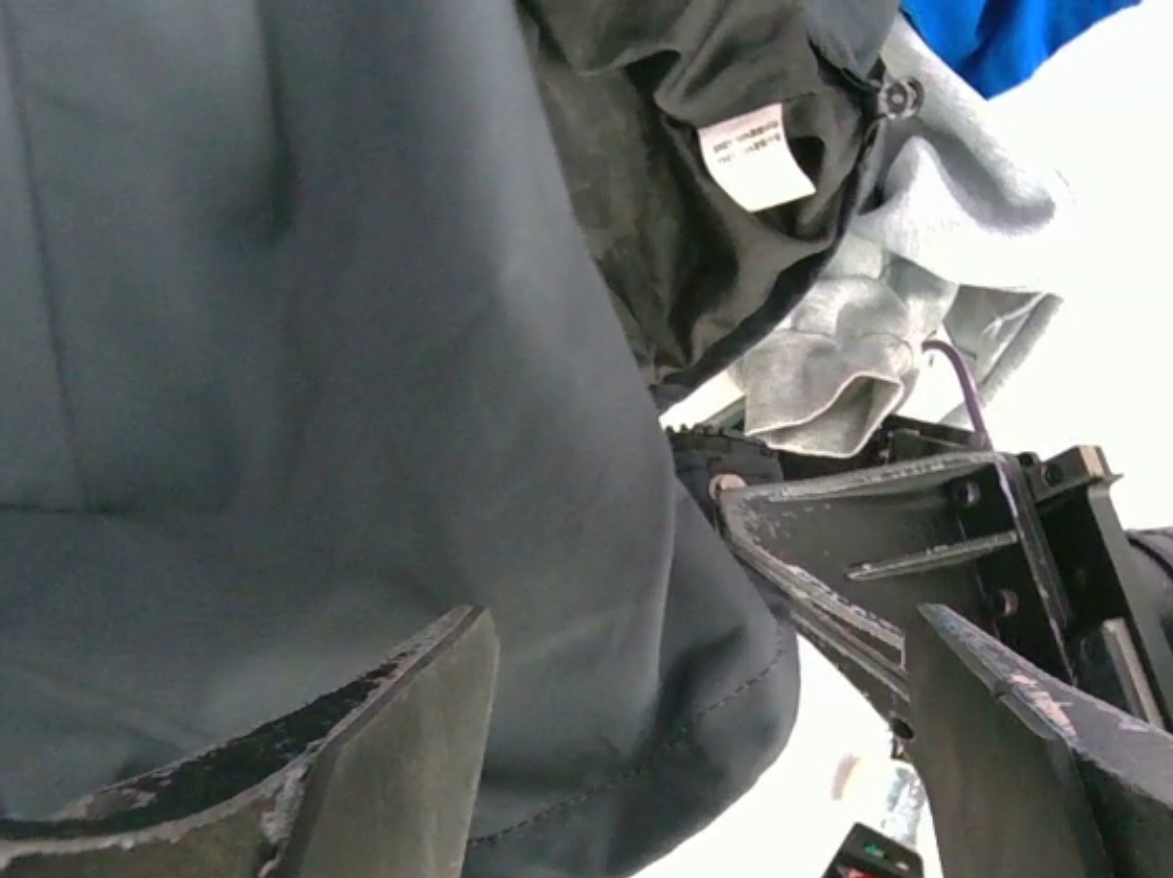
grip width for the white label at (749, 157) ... 3.2 centimetres
